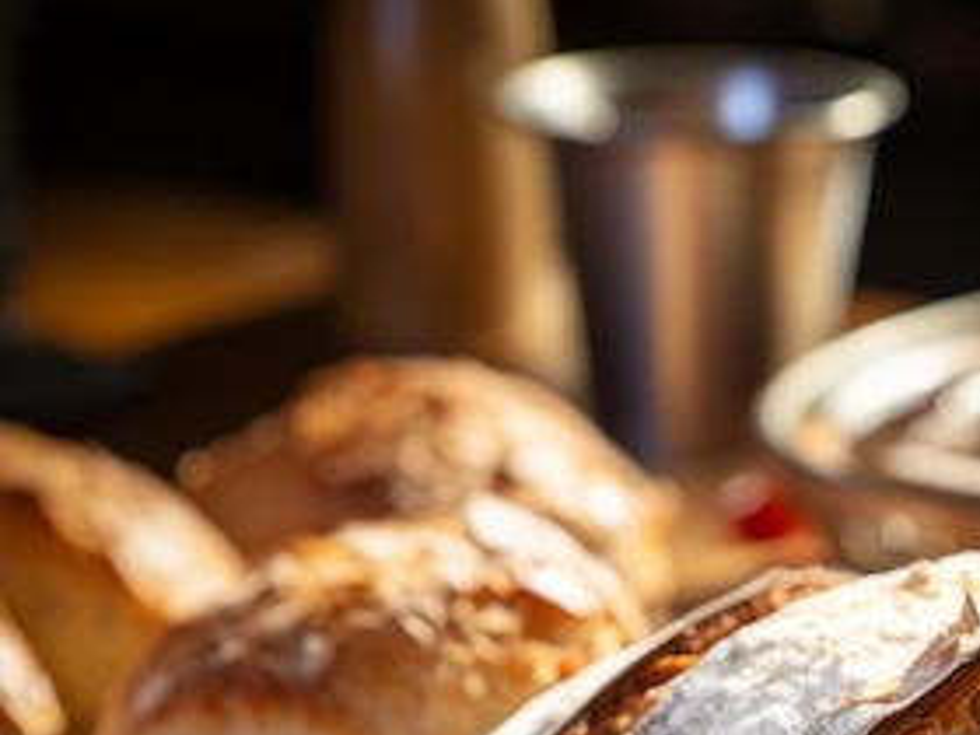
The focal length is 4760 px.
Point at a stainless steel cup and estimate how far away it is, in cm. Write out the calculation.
Position in the image: (705, 218)
Edge pixels: (673, 463), (726, 47)
Span in pixels = sqrt((726 - 673)^2 + (463 - 47)^2) = 419 px
Actual span: about 12.0 cm
Depth = focal length * actual span / span in pixels = 4760 * 12.0 / 419 = 136.3 cm
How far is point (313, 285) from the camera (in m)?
1.542
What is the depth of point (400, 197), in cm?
144.2
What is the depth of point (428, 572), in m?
1.010
